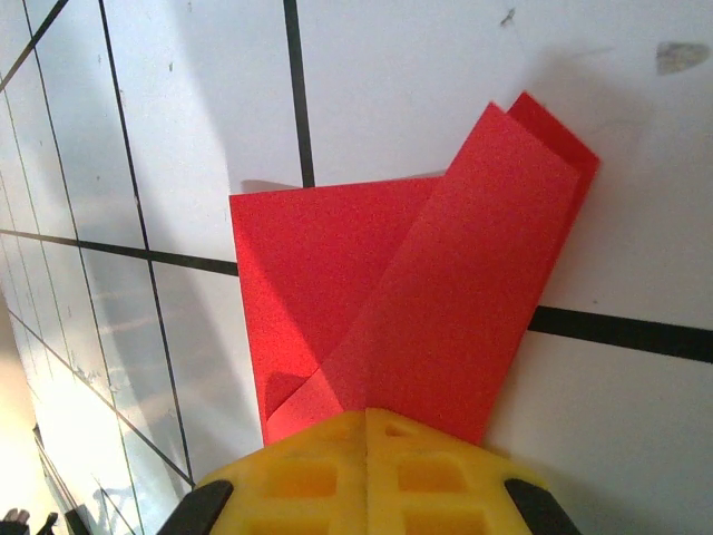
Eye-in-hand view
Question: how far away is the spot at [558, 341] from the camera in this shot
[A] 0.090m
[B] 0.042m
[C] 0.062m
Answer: [C] 0.062m

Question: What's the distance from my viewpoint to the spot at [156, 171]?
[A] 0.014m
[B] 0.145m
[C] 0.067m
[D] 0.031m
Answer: [B] 0.145m

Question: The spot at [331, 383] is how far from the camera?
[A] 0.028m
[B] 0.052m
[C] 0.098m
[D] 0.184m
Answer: [C] 0.098m

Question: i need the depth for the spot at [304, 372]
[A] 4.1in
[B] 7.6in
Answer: [A] 4.1in

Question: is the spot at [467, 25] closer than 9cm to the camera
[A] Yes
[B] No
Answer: [A] Yes

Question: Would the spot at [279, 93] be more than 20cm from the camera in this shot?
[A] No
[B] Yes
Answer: [A] No

